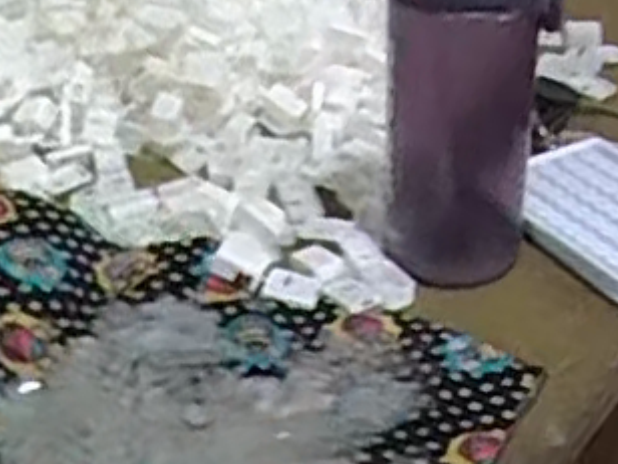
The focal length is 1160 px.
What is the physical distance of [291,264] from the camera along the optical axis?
0.599 m

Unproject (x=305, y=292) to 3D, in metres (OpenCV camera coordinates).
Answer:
(-0.001, 0.030, 0.577)

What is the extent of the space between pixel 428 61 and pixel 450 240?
105 mm

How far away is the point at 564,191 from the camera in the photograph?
63.6cm

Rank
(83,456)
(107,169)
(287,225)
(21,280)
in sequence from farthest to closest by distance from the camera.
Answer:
(107,169) > (287,225) > (21,280) > (83,456)

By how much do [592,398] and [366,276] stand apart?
138mm

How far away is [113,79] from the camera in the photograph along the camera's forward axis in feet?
2.390

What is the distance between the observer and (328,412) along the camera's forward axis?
50.4 centimetres

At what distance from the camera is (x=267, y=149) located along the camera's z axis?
0.709 metres

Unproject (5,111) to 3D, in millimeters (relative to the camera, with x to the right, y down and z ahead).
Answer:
(-183, -73, 721)

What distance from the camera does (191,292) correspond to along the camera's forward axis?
0.577m

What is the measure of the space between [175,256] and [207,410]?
107 millimetres

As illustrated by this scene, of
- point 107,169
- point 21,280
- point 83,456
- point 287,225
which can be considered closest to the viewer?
point 83,456

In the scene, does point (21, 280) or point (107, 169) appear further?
point (107, 169)

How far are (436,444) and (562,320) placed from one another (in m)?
0.110

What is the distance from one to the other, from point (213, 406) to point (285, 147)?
0.231 m

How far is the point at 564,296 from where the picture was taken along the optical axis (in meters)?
0.579

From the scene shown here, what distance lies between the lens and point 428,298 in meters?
0.572

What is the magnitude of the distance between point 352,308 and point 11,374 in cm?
16.1

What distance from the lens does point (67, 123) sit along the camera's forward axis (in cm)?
71.1

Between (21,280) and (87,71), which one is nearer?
(21,280)

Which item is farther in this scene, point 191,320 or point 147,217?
point 147,217

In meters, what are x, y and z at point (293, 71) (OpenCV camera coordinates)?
(-0.009, -0.098, 0.710)
